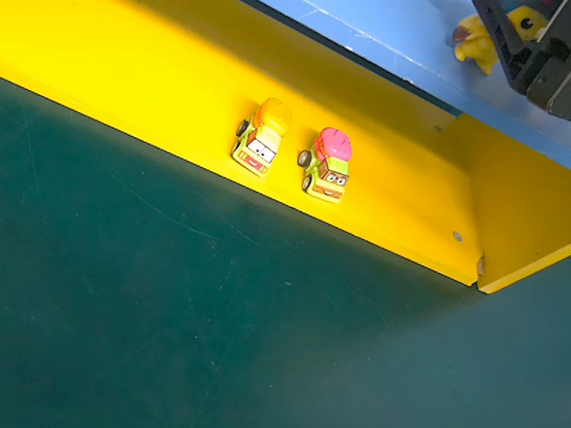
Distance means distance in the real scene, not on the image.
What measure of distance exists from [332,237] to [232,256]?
0.312 ft

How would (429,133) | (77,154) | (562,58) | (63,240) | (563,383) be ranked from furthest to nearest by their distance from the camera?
(429,133) → (563,383) → (77,154) → (63,240) → (562,58)

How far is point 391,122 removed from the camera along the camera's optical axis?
0.512m

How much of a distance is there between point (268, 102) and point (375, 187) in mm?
128

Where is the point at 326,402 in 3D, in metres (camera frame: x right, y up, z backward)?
(0.023, -0.115, -0.341)

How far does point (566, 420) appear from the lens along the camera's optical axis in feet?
1.518

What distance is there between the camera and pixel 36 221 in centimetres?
28.2

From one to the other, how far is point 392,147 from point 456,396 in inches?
7.97

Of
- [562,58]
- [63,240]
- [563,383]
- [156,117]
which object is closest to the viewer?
[562,58]

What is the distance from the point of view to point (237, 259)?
35.3 cm

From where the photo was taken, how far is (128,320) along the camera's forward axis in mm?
288

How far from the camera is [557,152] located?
360mm

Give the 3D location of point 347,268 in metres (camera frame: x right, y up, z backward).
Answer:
(0.042, -0.040, -0.408)

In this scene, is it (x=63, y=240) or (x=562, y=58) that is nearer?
(x=562, y=58)

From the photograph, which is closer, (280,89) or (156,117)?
(156,117)

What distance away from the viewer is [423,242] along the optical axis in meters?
0.455

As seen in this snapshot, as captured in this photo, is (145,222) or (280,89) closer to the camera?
(145,222)

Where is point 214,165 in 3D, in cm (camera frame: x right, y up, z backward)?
(-5.6, 3.2, -37.5)

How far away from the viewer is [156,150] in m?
0.357

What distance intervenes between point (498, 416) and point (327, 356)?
151 mm

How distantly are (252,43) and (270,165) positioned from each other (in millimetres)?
123

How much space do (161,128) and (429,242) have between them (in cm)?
24.3

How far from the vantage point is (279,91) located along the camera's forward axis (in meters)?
0.445
